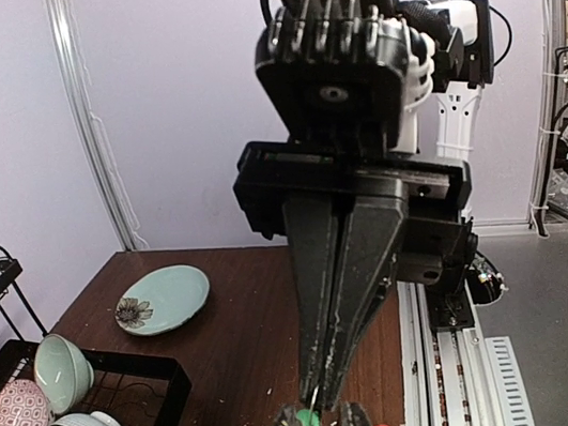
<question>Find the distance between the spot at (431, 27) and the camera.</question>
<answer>19.9 cm</answer>
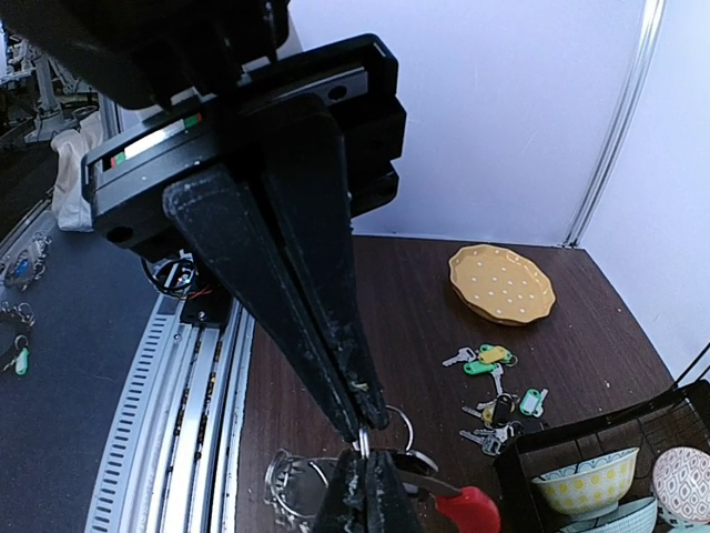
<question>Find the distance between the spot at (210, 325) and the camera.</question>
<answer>48.6 cm</answer>
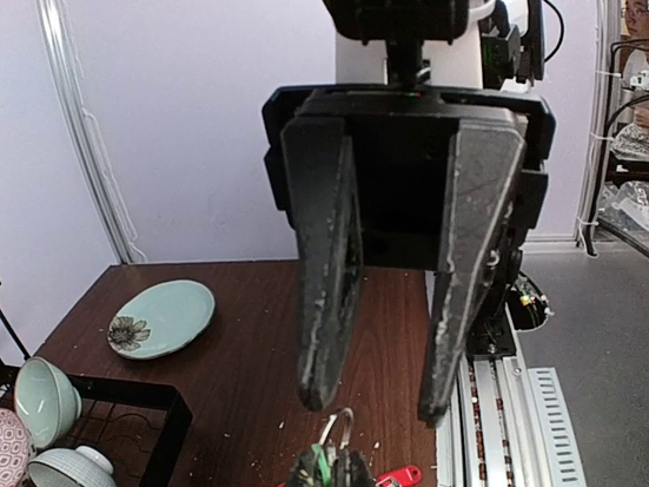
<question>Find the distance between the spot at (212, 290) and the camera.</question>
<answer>70.4 cm</answer>
